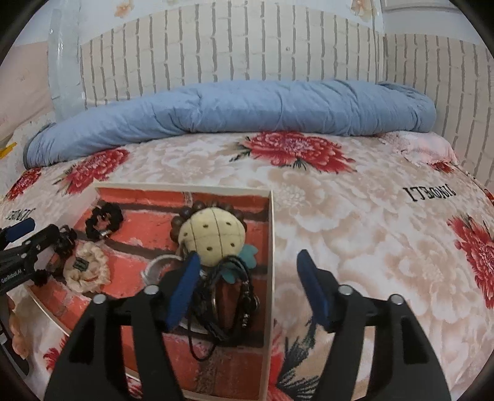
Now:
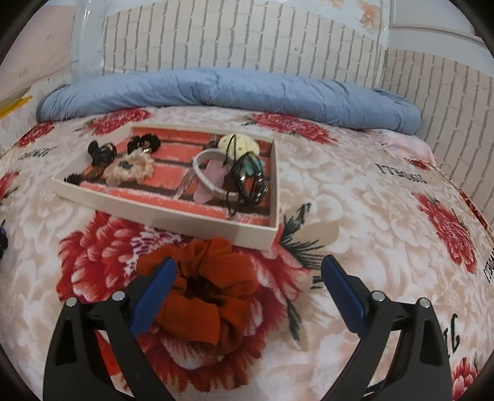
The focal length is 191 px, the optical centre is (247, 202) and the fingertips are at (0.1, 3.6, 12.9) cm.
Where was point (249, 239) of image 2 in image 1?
out of view
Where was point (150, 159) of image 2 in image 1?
[103, 257]
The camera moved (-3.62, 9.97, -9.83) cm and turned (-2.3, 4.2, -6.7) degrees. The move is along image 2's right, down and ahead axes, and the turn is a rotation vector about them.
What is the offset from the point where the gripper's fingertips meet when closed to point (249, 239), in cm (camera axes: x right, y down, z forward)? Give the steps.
Same point in image 1: out of view, so can't triangulate
Estimated depth ~ 17.8 cm
Right of the camera = (x - centre x) * depth / focal length = (249 - 247) * 17.8 / 191 = 0.2 cm
Down from the camera = (y - centre y) * depth / focal length = (239 - 202) * 17.8 / 191 = 3.4 cm
From the fingertips = (right, down, depth) - fingertips = (0.2, 3.4, 17.8) - (0.1, 3.6, 12.9) = (0.1, -0.2, 4.9) cm
If I closed now, would that point be between the fingertips? no
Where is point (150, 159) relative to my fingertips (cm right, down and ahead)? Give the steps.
Same point in image 1: (103, 257)
Lens distortion: too large to triangulate
Estimated depth ~ 25.0 cm
Right of the camera ~ -14.4 cm
Down from the camera ~ -6.4 cm
From the fingertips = (right, down, depth) - fingertips = (-14.4, -6.4, 25.0) - (0.1, 3.6, 12.9) = (-14.5, -10.0, 12.1) cm
If I closed now, would that point be between the fingertips? no
